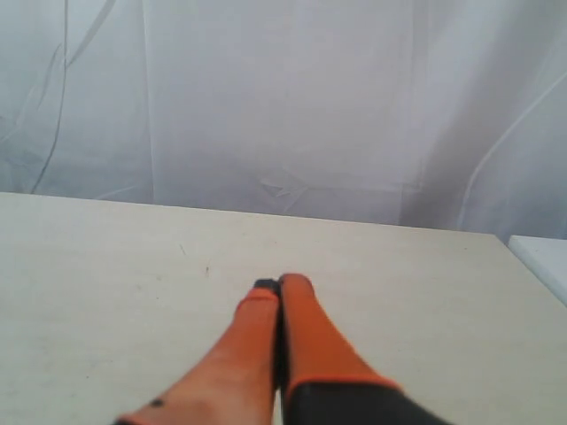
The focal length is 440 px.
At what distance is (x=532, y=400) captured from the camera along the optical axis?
409 mm

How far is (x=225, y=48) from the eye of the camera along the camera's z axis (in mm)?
771

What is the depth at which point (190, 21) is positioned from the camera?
0.758 meters

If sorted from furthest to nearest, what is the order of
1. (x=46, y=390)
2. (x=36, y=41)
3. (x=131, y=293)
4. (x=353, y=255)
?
(x=36, y=41)
(x=353, y=255)
(x=131, y=293)
(x=46, y=390)

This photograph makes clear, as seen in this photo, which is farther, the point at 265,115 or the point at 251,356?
the point at 265,115

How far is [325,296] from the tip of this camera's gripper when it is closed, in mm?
426

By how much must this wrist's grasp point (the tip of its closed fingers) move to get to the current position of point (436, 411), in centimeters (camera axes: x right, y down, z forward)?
(13.6, 15.9, 26.9)

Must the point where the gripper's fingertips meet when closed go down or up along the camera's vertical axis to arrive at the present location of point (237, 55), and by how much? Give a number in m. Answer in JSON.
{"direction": "up", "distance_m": 0.280}

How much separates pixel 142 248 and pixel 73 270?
91 mm

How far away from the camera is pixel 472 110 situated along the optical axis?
0.793 meters

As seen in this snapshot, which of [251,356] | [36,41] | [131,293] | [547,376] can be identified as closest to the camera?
[251,356]

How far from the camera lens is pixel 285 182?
0.861 metres

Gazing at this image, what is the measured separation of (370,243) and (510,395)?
291 millimetres

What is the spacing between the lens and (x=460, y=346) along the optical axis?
0.470 metres

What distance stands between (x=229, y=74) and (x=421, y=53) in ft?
1.107

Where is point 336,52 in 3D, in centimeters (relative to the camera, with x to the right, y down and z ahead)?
(9.4, -25.0, 76.7)

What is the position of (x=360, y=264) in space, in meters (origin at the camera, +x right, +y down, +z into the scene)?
(0.109, 0.096, 0.611)

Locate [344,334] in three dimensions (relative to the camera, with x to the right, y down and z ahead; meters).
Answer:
(0.067, 0.150, 0.472)

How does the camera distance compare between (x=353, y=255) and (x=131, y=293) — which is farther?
(x=353, y=255)

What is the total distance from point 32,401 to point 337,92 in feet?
2.091

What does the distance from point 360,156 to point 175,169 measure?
14.18 inches

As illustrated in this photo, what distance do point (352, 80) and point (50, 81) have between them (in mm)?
548

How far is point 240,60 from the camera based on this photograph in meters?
0.779

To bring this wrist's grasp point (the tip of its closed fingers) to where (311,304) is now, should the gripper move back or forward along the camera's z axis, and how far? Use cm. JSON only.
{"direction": "back", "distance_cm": 2.2}

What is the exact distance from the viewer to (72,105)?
0.821 m

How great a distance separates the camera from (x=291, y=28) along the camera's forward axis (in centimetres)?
75.5

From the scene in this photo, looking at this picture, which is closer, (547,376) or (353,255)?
(547,376)
